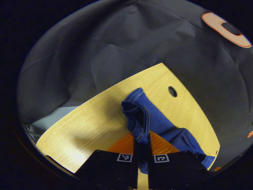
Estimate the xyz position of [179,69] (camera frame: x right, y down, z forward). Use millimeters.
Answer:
(271, -155, 360)

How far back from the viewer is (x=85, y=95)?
75.0 cm

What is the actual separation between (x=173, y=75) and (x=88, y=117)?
443 millimetres

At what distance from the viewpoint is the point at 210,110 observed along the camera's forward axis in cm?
31.2

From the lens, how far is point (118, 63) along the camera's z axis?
0.482 m

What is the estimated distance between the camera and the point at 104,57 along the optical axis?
1.479ft

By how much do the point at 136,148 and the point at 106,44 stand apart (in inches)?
20.00

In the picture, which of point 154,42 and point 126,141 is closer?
point 126,141

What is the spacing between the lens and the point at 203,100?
1.084 ft

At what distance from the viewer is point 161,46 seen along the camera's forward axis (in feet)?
1.113

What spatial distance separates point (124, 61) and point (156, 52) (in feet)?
0.629

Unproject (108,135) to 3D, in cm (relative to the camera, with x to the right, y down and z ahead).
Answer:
(-3.8, 8.7, 14.4)

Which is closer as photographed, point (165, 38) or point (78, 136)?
point (78, 136)

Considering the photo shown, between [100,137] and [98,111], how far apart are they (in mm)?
59

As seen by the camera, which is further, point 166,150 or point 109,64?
point 109,64

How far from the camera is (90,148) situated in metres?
0.115

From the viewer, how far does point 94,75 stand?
55.8 centimetres
